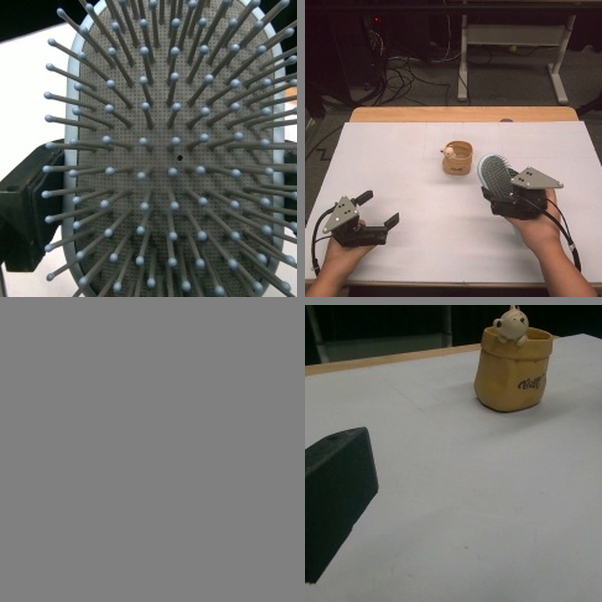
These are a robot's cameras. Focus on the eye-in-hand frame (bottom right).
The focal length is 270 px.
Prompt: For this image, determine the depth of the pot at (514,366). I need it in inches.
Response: 10.4in.

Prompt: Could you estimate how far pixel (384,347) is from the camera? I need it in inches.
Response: 67.3in.

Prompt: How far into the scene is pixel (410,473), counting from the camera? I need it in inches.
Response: 8.5in.

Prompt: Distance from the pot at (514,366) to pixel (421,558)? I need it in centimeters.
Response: 20.0cm.

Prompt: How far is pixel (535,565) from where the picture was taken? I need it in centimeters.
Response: 14.8cm.

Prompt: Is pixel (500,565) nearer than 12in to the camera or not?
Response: Yes.

